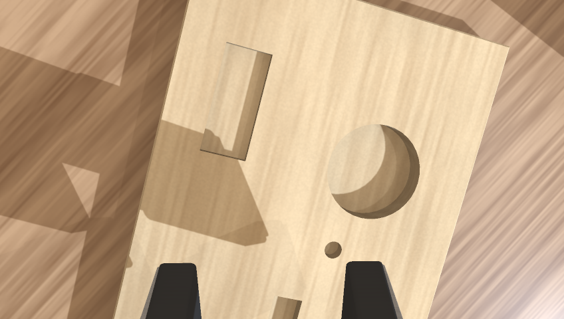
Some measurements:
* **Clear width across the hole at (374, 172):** 3 cm
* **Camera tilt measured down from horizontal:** 78 deg
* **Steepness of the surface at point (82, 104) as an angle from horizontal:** 0 deg
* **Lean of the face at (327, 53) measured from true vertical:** 90 deg
